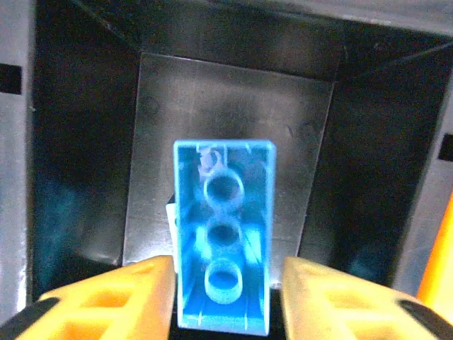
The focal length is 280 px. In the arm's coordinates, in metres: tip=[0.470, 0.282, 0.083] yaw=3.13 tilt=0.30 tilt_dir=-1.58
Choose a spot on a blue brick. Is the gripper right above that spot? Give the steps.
Blue brick: at (224, 213)
Spot straight below the gripper: (229, 269)
Gap right in the image ≈ -0.001 m
Gap up in the image ≈ 0.021 m
Image right, in the arm's axes = (cos(yaw), sin(yaw)) = (cos(3.13), sin(3.13)) = (-1.000, 0.012)
Image up, in the arm's axes = (-sin(yaw), cos(yaw)) = (-0.012, -1.000)
Move = gap right × image right + gap up × image up = -0.001 × (-1.000, 0.012) + 0.021 × (-0.012, -1.000) = (0.001, -0.021) m
New position = tip + move = (0.470, 0.282) + (0.001, -0.021) = (0.471, 0.261) m
Distance to move = √(0.001² + (-0.021)²) = 0.021 m
Lined up (within 0.02 m)? 0.021 ≥ 0.02, so no
